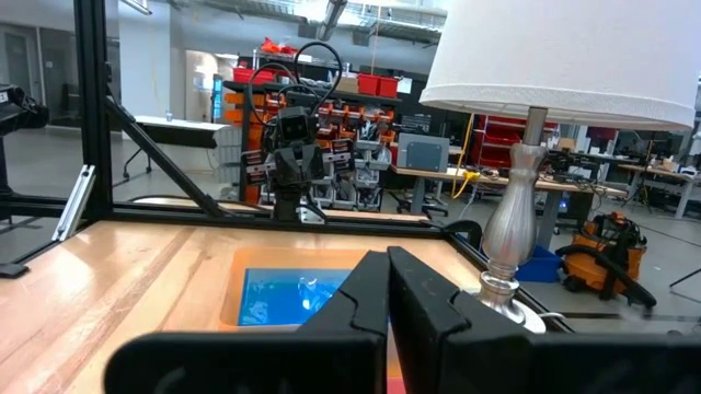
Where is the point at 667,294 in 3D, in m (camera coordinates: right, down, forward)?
(2.428, 0.733, 2.711)

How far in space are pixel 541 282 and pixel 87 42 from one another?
114.95 inches

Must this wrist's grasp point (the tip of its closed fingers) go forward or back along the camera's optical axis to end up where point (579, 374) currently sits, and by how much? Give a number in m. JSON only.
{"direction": "back", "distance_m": 0.073}

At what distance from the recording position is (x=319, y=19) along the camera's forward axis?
15.924ft

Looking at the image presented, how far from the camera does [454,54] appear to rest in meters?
0.359

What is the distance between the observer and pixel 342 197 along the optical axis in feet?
7.840

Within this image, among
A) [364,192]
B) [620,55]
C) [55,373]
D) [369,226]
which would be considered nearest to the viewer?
[620,55]

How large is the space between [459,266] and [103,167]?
69.9 centimetres

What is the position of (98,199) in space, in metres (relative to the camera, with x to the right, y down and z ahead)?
(-0.486, 0.000, 0.672)

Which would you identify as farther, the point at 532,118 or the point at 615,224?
the point at 615,224

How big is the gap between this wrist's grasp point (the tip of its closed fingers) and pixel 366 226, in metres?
0.687

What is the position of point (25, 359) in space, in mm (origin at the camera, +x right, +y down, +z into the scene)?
(-306, 150, 330)

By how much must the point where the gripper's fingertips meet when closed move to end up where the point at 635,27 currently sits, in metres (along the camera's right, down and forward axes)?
(0.208, -0.151, 0.162)

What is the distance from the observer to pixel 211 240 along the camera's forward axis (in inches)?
25.83

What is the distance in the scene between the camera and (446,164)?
2.427 metres

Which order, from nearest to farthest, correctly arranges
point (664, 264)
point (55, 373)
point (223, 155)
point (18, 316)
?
point (55, 373)
point (18, 316)
point (223, 155)
point (664, 264)

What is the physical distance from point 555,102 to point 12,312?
58.9cm

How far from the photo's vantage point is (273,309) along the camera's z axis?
15.06 inches

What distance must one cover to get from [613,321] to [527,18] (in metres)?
2.597

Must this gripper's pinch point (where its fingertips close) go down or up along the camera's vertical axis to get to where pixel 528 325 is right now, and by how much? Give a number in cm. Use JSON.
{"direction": "down", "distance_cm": 13.0}

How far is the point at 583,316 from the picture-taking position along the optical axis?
7.313 ft

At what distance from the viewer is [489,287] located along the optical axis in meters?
0.432

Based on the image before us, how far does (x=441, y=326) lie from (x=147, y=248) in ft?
2.102

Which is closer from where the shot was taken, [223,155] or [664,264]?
[223,155]

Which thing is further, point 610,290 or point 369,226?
point 610,290

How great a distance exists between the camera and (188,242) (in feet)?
2.097

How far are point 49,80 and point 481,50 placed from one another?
19.305ft
